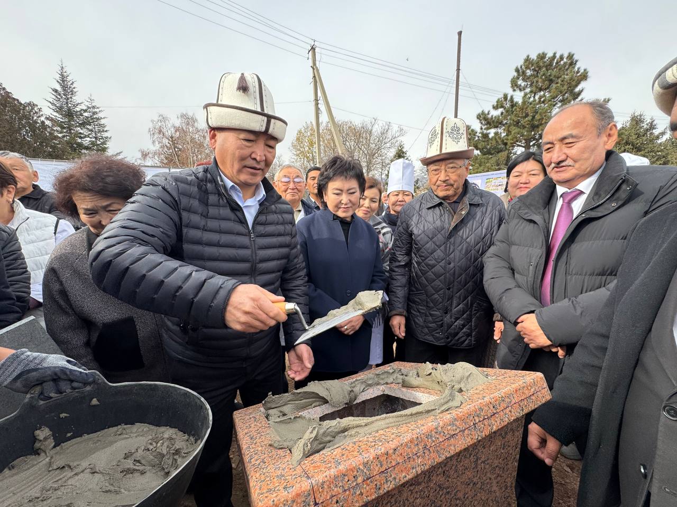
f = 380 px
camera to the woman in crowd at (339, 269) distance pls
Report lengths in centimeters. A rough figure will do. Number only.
168
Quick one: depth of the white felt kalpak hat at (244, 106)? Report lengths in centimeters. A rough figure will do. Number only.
114
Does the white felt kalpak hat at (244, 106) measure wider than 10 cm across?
Yes
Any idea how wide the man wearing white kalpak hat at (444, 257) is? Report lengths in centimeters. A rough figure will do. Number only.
42
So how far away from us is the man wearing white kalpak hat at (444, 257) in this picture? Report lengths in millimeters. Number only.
1753
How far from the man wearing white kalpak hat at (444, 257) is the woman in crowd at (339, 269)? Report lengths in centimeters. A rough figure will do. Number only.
49
